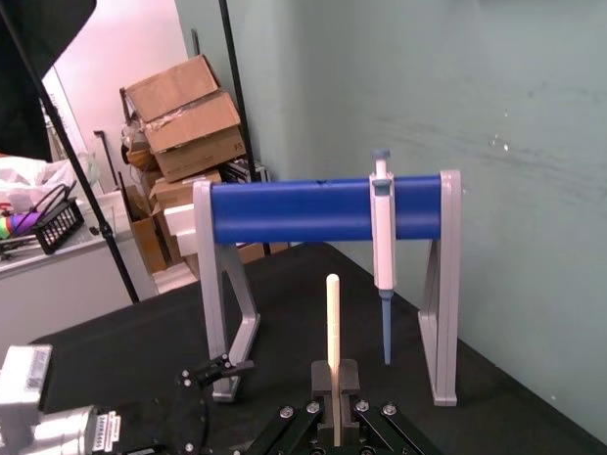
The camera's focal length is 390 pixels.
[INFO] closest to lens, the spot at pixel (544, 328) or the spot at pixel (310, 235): spot at pixel (310, 235)
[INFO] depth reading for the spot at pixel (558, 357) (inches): 28.9
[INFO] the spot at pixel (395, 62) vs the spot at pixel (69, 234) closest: spot at pixel (395, 62)
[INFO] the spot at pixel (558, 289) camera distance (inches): 27.1
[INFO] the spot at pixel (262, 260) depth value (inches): 31.8
